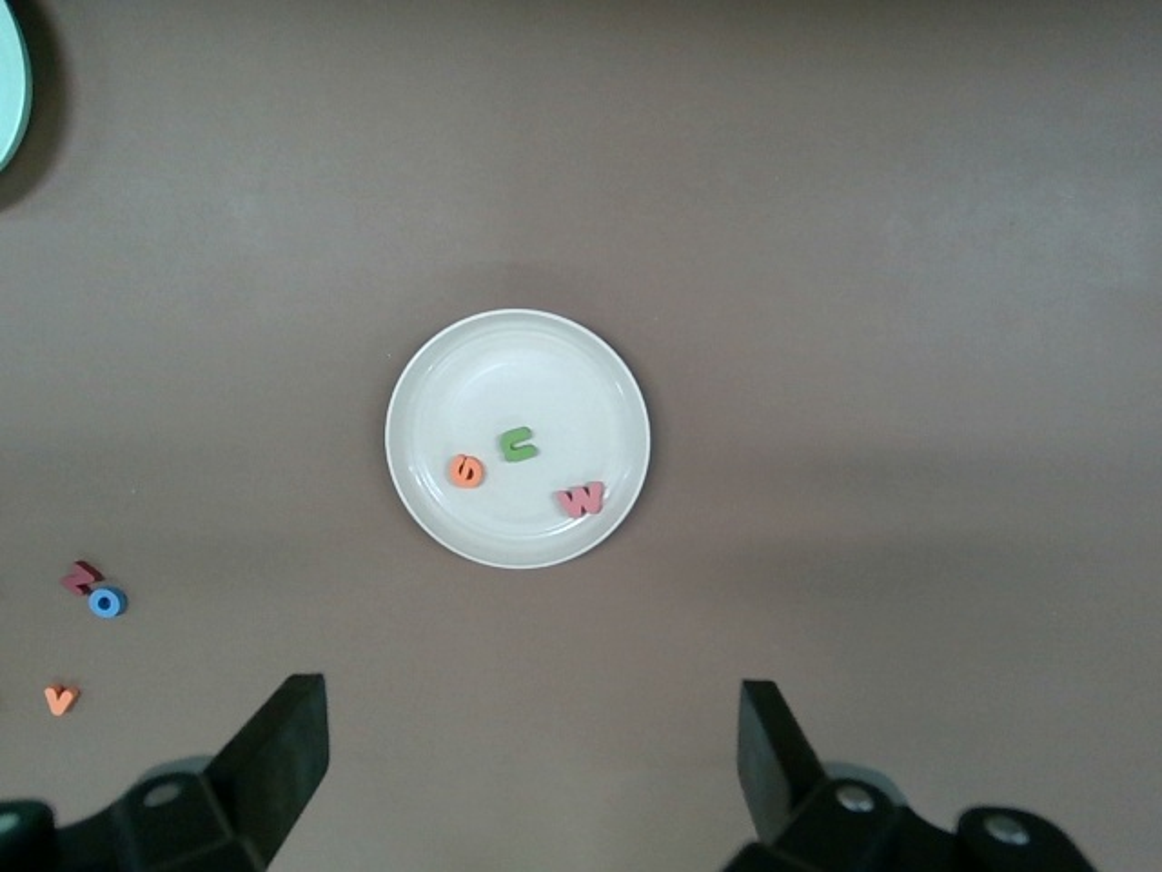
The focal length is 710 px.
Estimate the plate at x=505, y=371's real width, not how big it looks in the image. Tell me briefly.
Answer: Looks like 198 mm.
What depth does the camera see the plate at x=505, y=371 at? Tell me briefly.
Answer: 538 mm or so.
